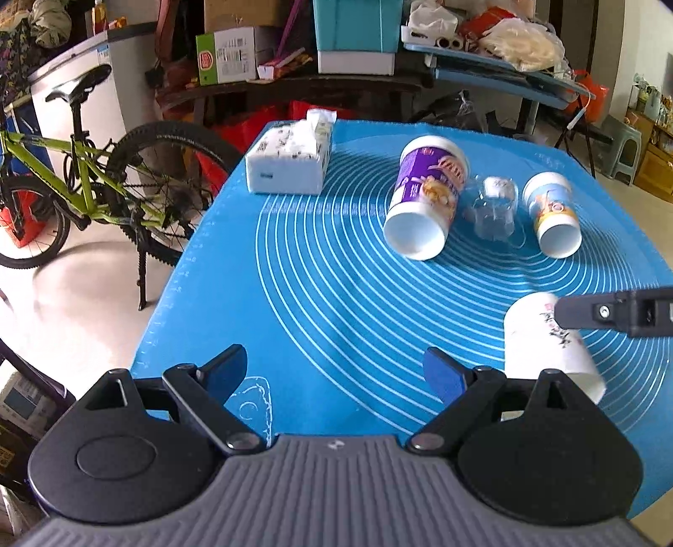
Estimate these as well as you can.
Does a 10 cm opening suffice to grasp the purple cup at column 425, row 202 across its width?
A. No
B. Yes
B
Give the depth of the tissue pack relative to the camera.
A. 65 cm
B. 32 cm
B
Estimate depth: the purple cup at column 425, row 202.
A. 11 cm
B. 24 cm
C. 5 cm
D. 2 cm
B
